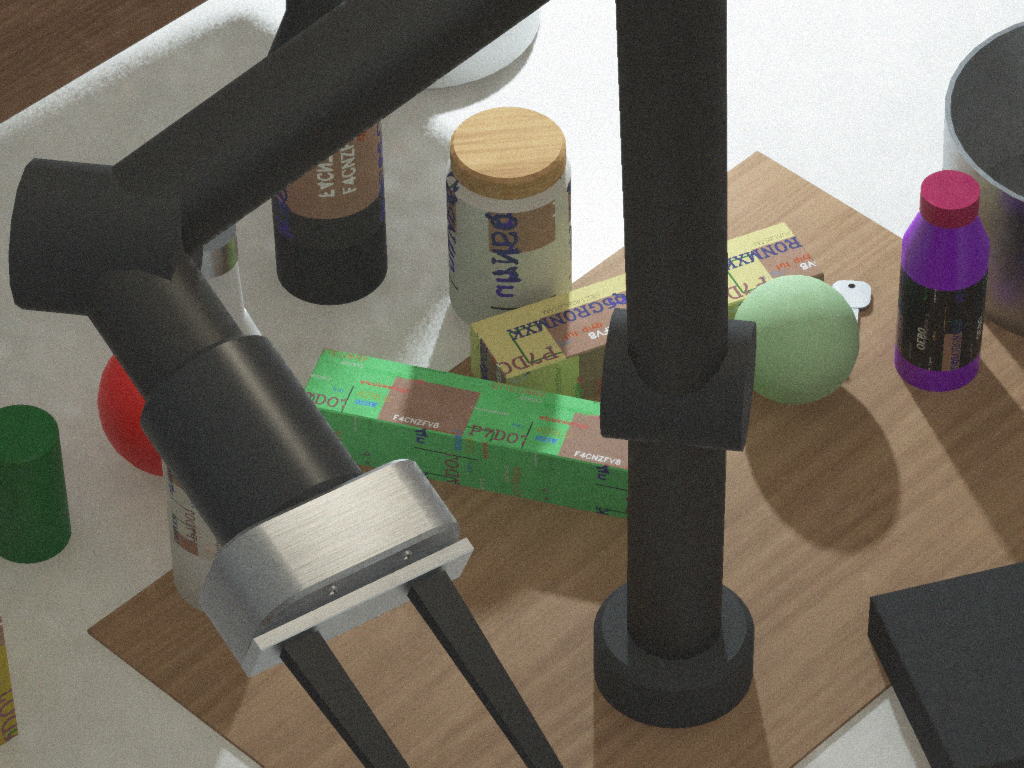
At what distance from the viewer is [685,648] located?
2004 millimetres

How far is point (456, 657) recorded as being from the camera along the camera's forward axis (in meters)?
1.581

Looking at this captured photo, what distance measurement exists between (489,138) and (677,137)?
446mm

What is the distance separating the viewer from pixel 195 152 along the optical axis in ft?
5.297

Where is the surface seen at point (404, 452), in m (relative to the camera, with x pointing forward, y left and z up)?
(2.137, 0.055, -0.035)

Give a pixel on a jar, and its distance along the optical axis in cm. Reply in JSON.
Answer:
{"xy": [507, 212], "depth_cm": 215.2}

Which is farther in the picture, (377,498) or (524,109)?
(524,109)

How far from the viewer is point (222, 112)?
1.616 metres

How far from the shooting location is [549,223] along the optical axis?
7.112ft

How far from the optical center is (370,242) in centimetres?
222.6

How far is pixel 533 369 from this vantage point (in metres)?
2.154

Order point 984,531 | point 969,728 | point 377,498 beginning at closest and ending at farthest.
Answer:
point 377,498
point 969,728
point 984,531

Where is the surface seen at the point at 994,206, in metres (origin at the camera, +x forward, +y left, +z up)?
(2.168, -0.249, 0.092)

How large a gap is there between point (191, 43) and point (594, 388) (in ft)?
1.218

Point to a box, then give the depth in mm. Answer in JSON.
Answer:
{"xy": [473, 431], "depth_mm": 2120}

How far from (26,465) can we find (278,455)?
51.0cm

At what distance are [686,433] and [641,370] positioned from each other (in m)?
0.038

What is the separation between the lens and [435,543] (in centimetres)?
158.5
